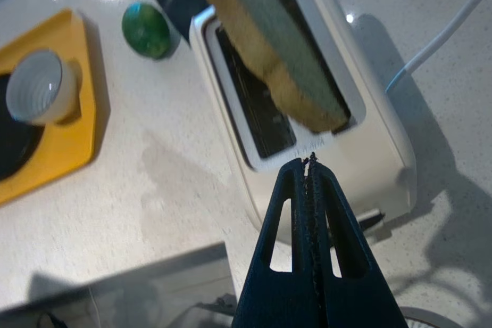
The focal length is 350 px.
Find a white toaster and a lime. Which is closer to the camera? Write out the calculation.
White toaster: at (381, 156), depth ≈ 22.8 cm
Lime: at (146, 30), depth ≈ 48.3 cm
Compare the depths: 22.8 < 48.3
Closer to the camera: white toaster
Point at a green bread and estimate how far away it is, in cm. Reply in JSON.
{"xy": [291, 64], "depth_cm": 22.6}
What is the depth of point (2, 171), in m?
0.585
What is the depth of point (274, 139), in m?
0.259
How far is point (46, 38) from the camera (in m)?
0.628
